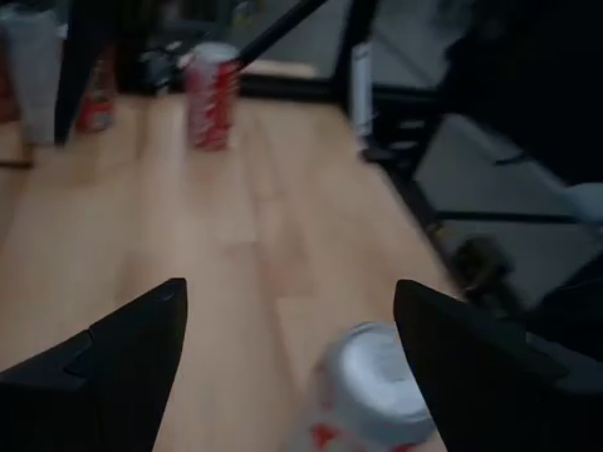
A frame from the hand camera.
Wrist camera up/down from the tool axis toward the can seen at 211,69: up
the can seen at 211,69 distance along gripper axis (mm): 419
L/R of the can seen at 211,69 w.r.t. gripper: left
